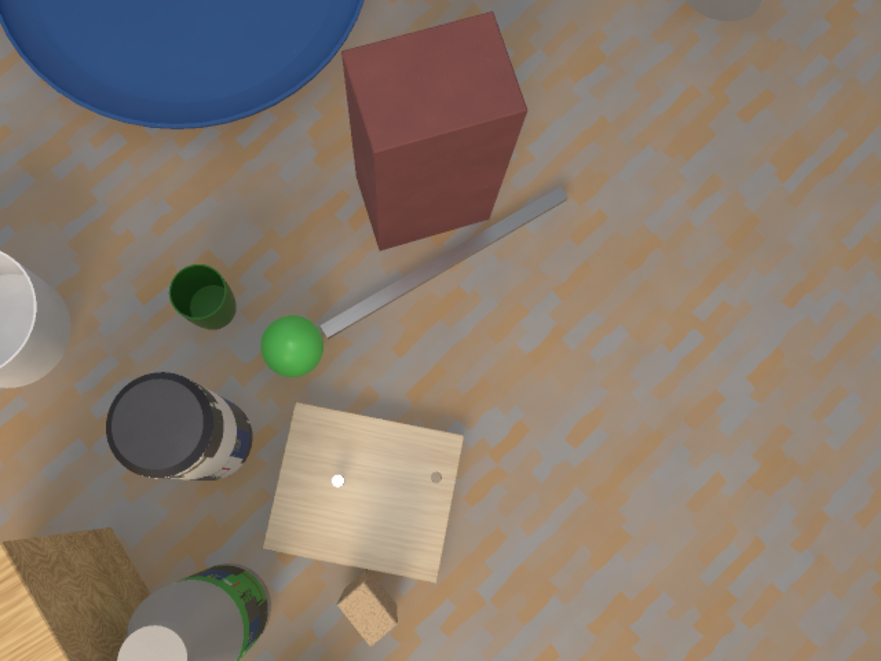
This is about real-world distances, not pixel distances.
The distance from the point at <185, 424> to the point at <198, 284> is 160 millimetres.
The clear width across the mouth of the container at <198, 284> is 32 millimetres.
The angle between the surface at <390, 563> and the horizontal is 0°.
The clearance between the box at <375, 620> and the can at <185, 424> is 101 millimetres.
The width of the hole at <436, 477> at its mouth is 7 millimetres.
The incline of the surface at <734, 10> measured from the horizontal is 90°.
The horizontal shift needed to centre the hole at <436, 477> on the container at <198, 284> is 185 millimetres.
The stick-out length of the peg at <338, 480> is 15 millimetres.
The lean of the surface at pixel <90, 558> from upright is 0°.
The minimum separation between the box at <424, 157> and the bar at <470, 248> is 6 millimetres.
